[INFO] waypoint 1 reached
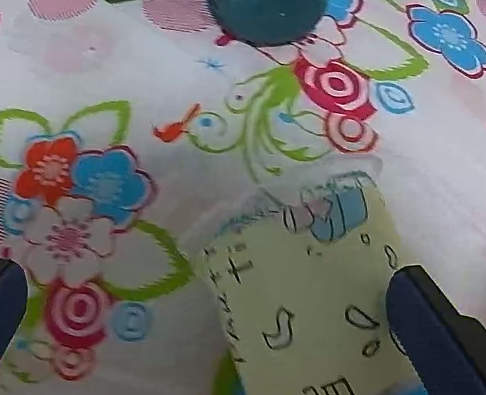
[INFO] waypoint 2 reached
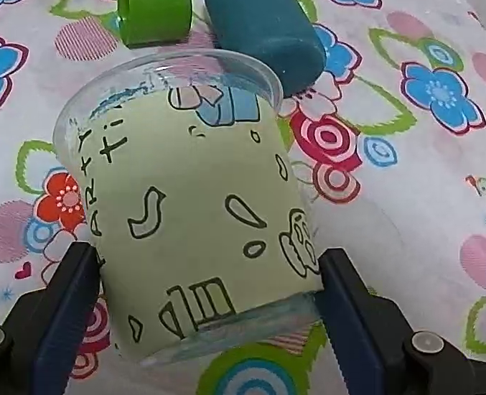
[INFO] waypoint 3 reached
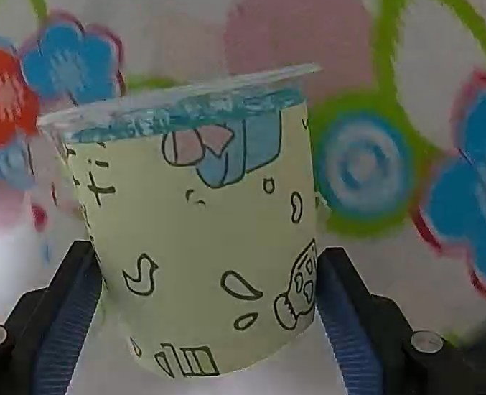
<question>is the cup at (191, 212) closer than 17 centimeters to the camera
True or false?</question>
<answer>true</answer>
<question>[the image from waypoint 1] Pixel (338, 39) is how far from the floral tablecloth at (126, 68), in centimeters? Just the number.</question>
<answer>13.9</answer>
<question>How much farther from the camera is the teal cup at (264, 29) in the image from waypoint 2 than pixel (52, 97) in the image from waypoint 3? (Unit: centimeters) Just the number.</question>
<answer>10.8</answer>
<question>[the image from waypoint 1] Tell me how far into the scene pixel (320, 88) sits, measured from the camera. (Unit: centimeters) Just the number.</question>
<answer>24.7</answer>
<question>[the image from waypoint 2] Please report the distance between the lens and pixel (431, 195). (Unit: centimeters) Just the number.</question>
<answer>26.8</answer>
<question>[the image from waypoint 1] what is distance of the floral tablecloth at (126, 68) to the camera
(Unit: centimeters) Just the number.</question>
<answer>23.5</answer>
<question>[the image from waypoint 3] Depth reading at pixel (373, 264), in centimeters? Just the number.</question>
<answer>16.7</answer>
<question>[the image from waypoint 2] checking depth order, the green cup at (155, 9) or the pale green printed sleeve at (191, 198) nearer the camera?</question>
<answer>pale green printed sleeve</answer>
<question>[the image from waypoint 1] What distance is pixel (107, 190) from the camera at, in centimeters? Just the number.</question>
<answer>19.4</answer>
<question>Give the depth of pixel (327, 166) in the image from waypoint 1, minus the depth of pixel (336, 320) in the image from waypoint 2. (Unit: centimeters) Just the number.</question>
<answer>11.5</answer>
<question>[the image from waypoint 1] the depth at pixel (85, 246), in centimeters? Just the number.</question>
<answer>17.8</answer>
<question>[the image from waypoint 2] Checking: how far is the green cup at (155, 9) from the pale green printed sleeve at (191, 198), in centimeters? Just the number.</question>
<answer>22.6</answer>
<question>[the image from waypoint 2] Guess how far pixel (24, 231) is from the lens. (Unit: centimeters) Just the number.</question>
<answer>21.1</answer>
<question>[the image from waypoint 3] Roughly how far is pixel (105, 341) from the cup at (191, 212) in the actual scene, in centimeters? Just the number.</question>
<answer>11.1</answer>
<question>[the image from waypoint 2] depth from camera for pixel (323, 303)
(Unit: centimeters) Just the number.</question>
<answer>11.0</answer>
